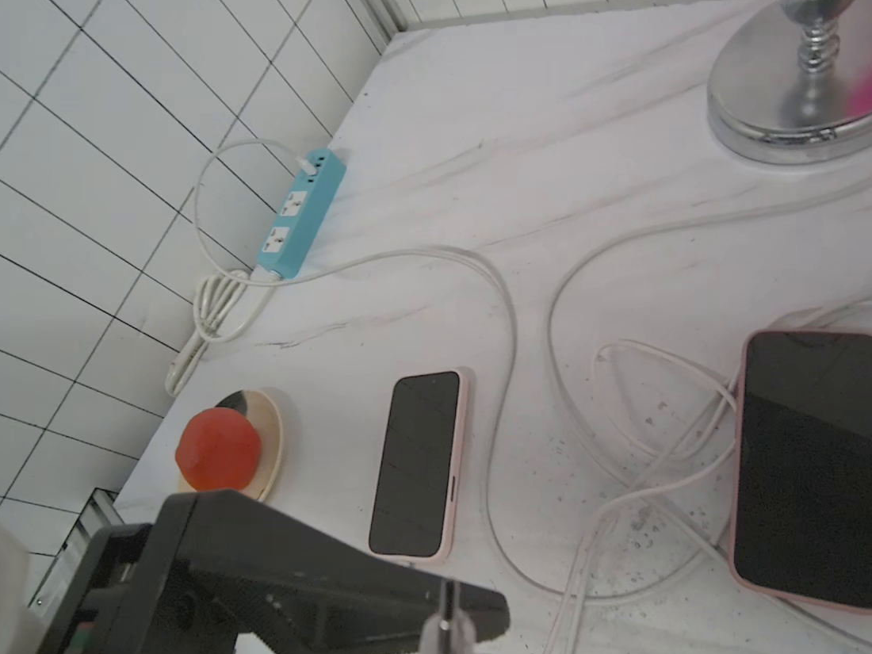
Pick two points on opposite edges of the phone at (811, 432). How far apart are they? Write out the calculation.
Physical size ≈ 14.8 cm
Opposite edges: (811, 330), (811, 602)
Apparent size = 602 - 330 = 272 px
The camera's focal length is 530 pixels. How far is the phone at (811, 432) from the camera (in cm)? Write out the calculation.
Distance = focal length × physical size / apparent size = 530 × 14.8 / 272 = 28.8 cm
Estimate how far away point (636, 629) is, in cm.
32.5
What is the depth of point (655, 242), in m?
0.421
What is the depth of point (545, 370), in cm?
42.5
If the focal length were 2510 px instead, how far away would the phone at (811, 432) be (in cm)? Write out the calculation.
Distance = focal length × physical size / apparent size = 2510 × 14.8 / 272 = 136.6 cm
